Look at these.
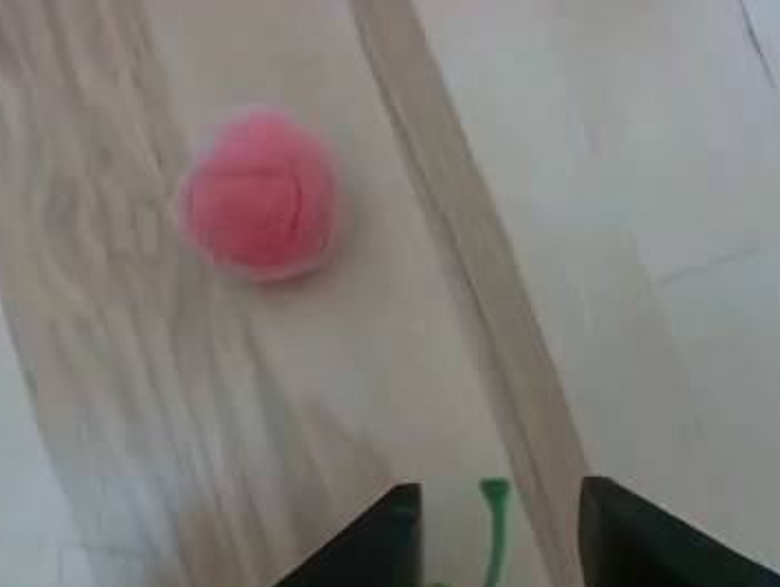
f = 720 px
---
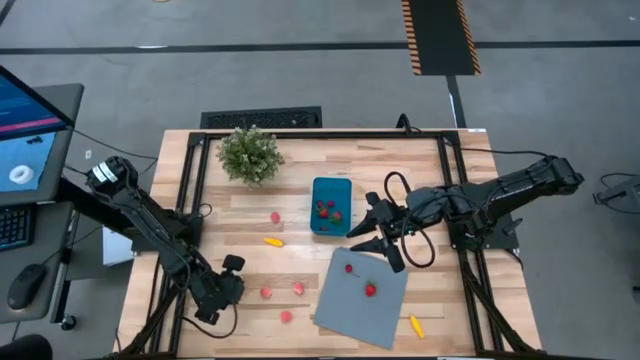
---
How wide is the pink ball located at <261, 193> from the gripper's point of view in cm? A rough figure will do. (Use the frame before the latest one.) 3cm
